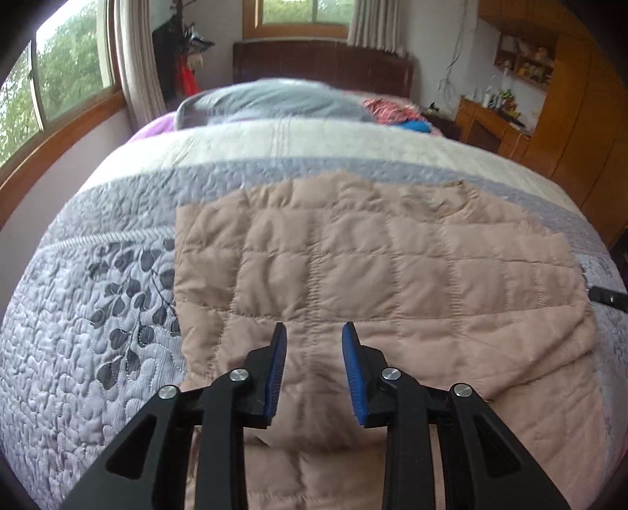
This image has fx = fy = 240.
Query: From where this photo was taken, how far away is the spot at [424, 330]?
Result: Approx. 150 millimeters.
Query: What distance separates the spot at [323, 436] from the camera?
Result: Approx. 104 millimeters.
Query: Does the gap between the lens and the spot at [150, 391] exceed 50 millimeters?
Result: Yes.
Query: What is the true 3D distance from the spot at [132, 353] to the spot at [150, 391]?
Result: Approx. 35 millimeters.
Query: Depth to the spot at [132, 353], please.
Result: Approx. 138 millimeters.
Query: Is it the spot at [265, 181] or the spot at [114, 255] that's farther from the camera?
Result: The spot at [265, 181].
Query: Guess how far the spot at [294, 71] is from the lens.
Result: Approx. 1652 millimeters.
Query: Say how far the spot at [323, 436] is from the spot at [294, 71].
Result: Approx. 2420 millimeters.
